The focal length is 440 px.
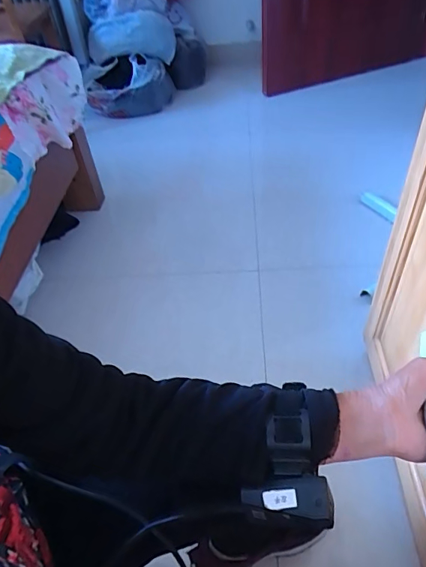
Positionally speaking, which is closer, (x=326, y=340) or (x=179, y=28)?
(x=326, y=340)

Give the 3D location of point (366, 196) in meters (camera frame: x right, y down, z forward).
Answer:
(0.451, -0.254, 1.275)

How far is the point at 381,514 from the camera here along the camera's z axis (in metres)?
0.73

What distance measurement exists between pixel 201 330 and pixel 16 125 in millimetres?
653

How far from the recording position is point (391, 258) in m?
0.72

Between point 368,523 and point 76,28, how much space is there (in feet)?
6.52

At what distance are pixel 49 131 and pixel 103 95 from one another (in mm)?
680

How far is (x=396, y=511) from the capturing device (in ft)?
2.36

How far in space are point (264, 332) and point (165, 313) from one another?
28.6cm

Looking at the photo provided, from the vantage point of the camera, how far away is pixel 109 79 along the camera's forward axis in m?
1.67

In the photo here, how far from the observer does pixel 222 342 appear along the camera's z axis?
3.820ft

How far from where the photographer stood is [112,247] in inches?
51.85

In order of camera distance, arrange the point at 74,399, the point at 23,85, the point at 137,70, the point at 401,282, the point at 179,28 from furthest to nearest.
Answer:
the point at 179,28
the point at 137,70
the point at 23,85
the point at 401,282
the point at 74,399

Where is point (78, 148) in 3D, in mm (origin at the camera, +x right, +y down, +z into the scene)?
(-378, -380, 1247)

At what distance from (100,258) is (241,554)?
2.919 ft

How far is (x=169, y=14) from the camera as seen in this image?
174.5 cm

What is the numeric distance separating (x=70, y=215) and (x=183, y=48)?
888mm

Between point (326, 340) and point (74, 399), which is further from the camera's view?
point (326, 340)

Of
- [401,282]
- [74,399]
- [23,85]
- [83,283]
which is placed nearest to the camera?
[74,399]

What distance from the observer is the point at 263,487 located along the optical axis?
0.34m

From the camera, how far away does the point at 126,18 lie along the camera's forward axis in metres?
1.57

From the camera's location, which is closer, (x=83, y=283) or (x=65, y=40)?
(x=83, y=283)

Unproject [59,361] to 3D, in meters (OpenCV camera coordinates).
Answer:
(-0.112, 0.057, 0.321)
